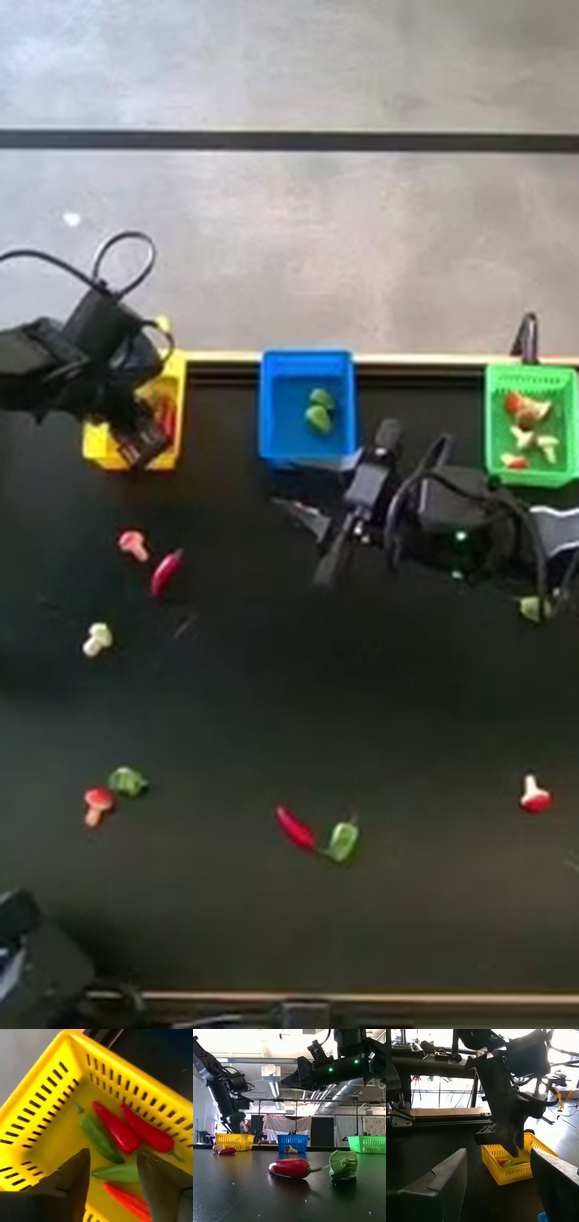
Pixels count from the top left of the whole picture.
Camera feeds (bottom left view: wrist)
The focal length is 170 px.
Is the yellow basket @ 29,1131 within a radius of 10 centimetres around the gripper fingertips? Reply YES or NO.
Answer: YES
